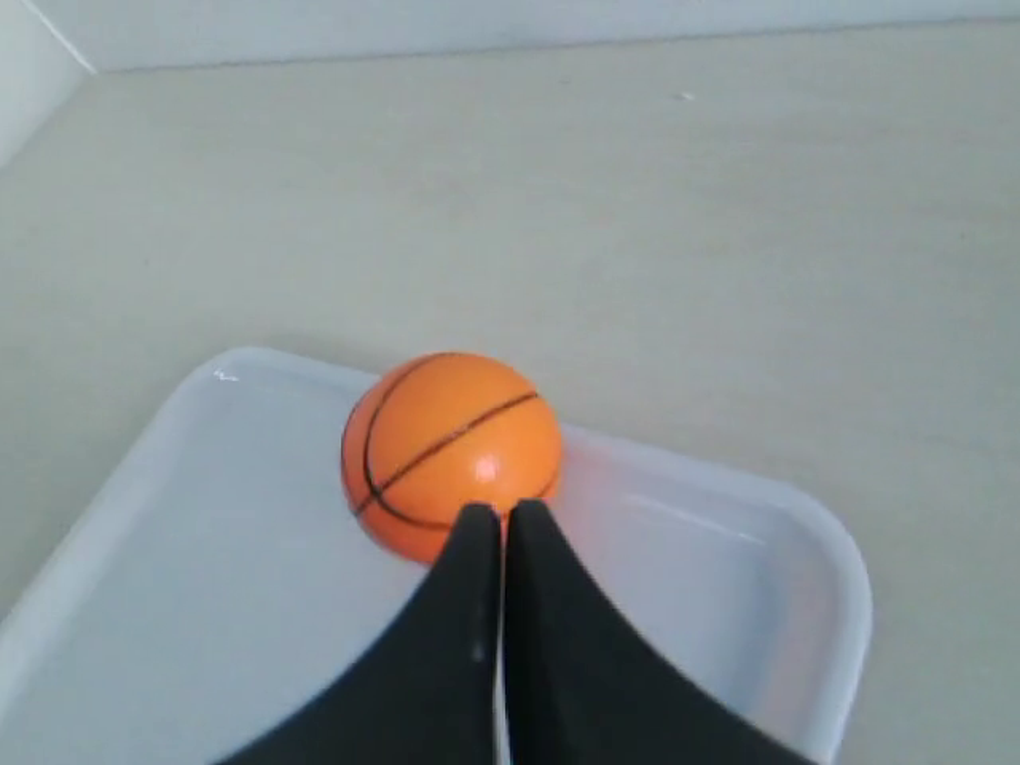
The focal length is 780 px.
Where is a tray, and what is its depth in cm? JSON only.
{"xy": [217, 582], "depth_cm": 26.3}
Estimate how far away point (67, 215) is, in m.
0.49
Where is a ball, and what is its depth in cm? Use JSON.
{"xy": [455, 431], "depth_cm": 18.5}
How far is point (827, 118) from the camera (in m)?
0.28
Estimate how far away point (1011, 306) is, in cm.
21.2
